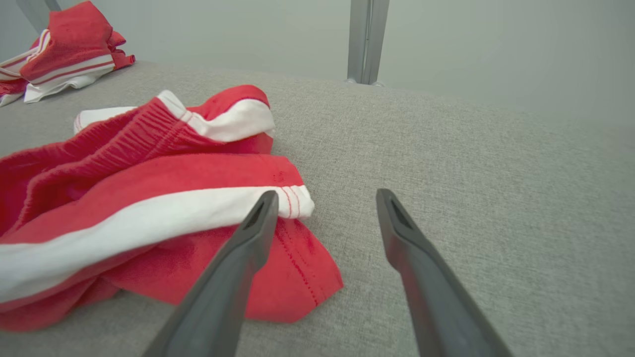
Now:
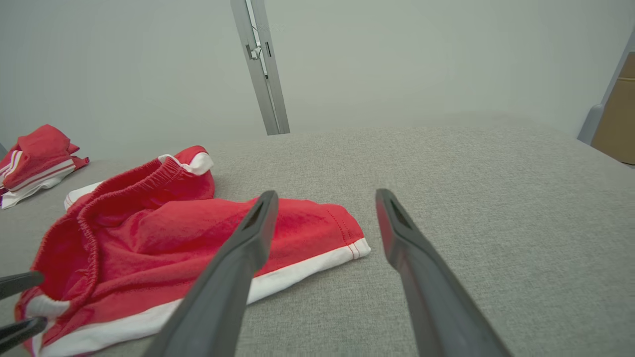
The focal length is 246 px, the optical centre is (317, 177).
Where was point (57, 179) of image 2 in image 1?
[90, 79]
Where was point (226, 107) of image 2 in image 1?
[307, 26]
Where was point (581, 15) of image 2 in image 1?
out of view
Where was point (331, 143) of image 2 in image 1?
[471, 131]
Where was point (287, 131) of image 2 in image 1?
[374, 77]
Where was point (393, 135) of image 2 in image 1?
[582, 151]
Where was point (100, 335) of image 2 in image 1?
out of view
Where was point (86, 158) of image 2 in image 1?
[131, 57]
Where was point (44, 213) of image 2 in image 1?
[58, 126]
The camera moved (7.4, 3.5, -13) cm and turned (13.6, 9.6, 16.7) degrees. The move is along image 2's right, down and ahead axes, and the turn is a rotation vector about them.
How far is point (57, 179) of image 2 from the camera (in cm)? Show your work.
Match in image 1: (90, 79)
Lens distortion: too large to triangulate
Depth by eye ≈ 40.9 cm
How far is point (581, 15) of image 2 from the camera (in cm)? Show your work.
Match in image 1: out of view, so can't triangulate
Depth by eye ≈ 57.8 cm
